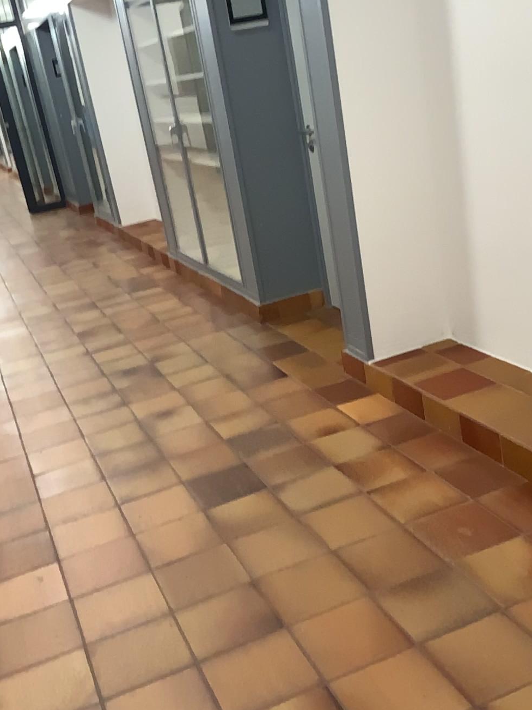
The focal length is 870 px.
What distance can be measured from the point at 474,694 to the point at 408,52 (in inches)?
97.0

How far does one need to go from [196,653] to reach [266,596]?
0.28 m

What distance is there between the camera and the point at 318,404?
366 cm

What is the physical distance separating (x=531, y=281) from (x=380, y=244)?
2.32 feet

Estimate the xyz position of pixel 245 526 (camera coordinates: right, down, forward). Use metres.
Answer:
(-0.07, 0.56, 2.81)

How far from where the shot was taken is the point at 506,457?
2.88 m

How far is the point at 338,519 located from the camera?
2755 millimetres

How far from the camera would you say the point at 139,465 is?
3.41m

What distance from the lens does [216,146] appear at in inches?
188

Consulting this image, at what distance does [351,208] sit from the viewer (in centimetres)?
356

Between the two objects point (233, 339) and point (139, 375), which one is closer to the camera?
point (139, 375)

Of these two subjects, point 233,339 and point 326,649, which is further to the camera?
point 233,339

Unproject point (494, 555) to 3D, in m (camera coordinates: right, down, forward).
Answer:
(0.64, 0.56, 2.41)

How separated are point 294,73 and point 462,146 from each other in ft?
5.11

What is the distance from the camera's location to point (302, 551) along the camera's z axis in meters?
2.61

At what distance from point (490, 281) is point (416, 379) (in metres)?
0.49

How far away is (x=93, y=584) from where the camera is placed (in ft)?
8.67

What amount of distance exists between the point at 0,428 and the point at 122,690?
2202 mm

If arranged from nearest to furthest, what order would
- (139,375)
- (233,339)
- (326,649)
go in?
(326,649)
(139,375)
(233,339)

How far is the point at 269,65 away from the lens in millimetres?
4680

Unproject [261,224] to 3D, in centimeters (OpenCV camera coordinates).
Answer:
(-2, -73, 490)

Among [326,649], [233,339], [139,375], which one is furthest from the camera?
[233,339]
